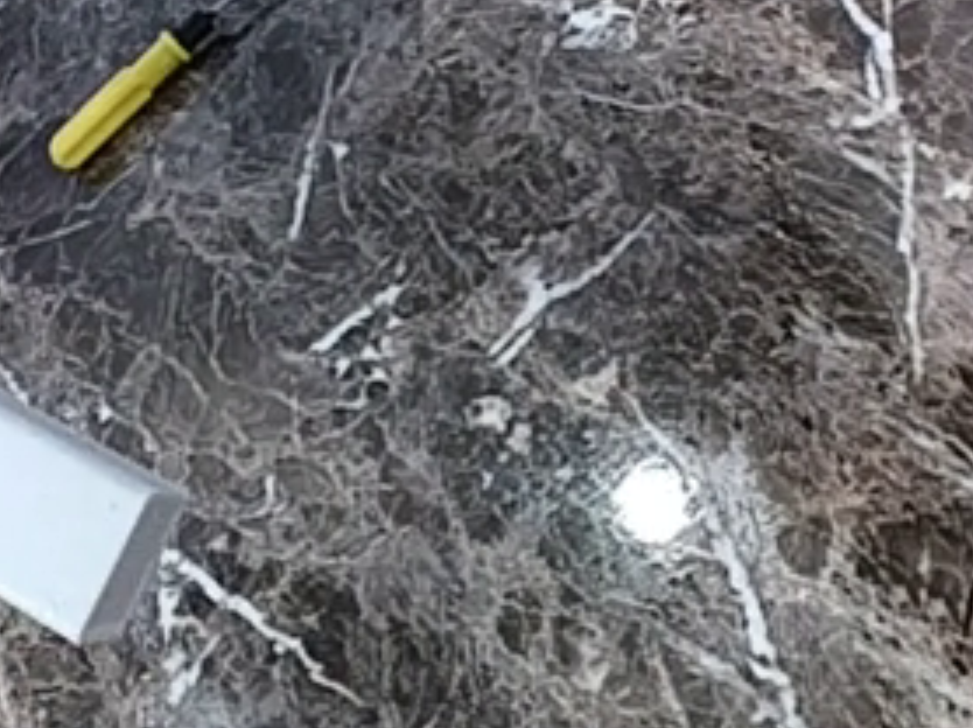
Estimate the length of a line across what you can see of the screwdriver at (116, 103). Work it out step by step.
Physical span: about 10.4 cm
Edges: (53, 156), (223, 16)
Span in pixels = sqrt((223 - 53)^2 + (156 - 16)^2) = 220 px
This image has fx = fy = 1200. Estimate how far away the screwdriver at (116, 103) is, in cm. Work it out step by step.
Distance from the camera = focal length * physical span / span in pixels = 1200 * 10.4 / 220 = 56.7 cm
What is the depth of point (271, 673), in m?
0.366
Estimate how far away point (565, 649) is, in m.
0.320
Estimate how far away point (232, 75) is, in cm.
53.8
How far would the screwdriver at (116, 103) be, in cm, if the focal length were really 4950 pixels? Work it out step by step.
Distance from the camera = focal length * physical span / span in pixels = 4950 * 10.4 / 220 = 234.0 cm
